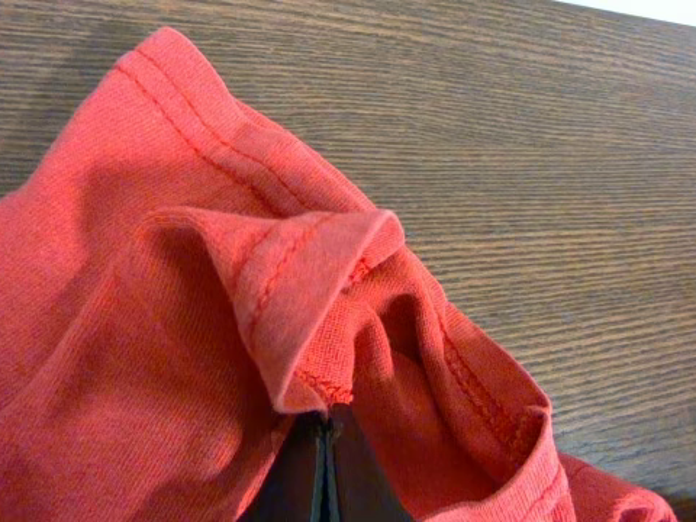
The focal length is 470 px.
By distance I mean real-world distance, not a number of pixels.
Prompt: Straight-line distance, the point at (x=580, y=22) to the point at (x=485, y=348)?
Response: around 146mm

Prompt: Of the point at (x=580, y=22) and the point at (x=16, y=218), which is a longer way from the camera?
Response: the point at (x=580, y=22)

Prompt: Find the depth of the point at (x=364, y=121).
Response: around 138mm

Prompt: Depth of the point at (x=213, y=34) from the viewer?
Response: around 126mm

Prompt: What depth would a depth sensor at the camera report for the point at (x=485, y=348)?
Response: around 113mm

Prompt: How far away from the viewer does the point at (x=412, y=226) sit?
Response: around 136mm

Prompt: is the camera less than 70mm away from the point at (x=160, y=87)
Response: no

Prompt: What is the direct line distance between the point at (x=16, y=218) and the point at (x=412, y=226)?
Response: around 96mm

